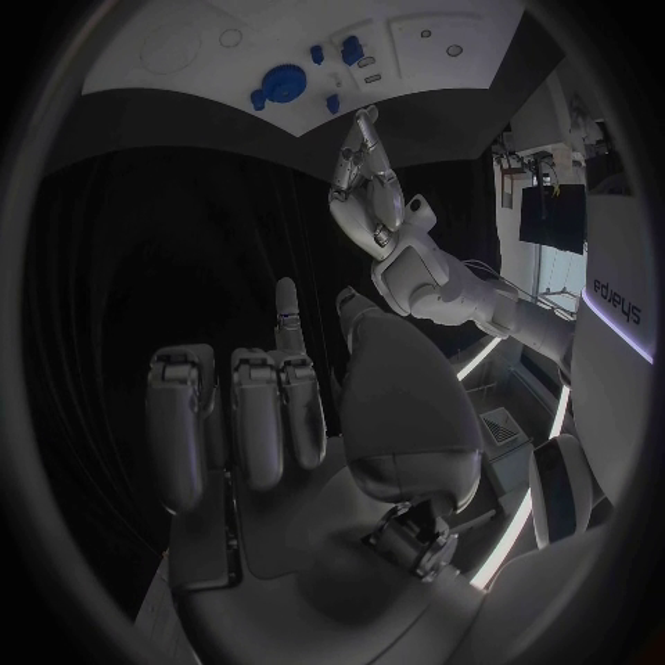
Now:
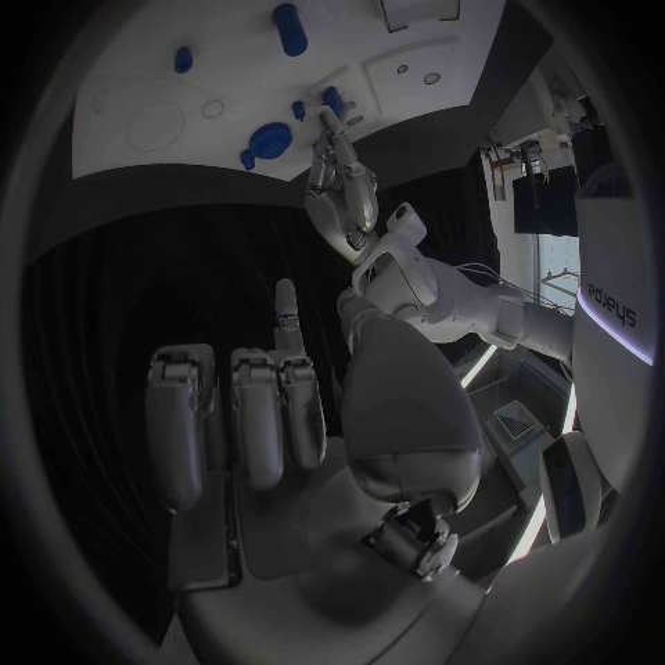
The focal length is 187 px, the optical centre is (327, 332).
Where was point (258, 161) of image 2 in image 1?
[268, 103]
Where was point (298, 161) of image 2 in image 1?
[309, 115]
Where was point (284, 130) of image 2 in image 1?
[299, 75]
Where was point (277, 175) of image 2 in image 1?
[287, 127]
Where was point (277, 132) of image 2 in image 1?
[292, 75]
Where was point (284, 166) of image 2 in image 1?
[294, 116]
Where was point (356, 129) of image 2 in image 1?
[374, 89]
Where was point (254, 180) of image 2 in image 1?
[262, 129]
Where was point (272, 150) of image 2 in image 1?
[284, 93]
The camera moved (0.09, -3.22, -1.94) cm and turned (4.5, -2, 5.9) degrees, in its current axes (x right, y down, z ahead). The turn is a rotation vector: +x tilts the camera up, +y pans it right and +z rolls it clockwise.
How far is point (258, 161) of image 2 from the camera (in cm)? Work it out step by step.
Match in image 1: (268, 103)
Lens distortion: too large to triangulate
Depth: about 25.1 cm
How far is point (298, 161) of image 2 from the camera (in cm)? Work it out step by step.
Match in image 1: (309, 115)
Lens distortion: too large to triangulate
Depth: about 30.0 cm
